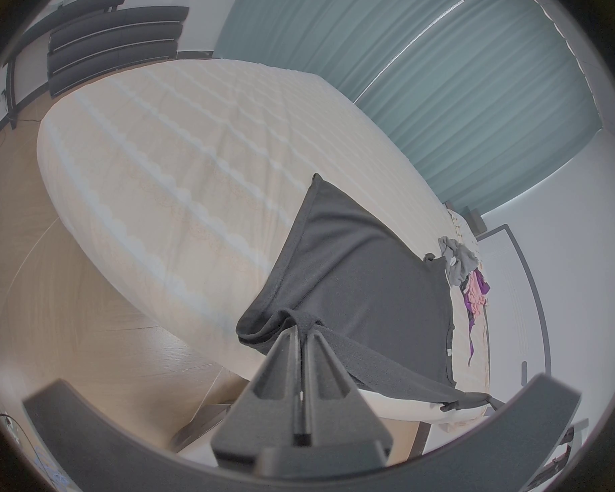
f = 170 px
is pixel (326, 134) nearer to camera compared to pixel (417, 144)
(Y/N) Y
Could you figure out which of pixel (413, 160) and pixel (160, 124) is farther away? pixel (413, 160)
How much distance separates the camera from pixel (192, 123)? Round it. The depth is 21 centimetres.
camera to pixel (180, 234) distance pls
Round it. 15 centimetres or so.
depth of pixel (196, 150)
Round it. About 20 centimetres from the camera.
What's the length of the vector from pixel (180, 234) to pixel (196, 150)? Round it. Just about 13 centimetres.
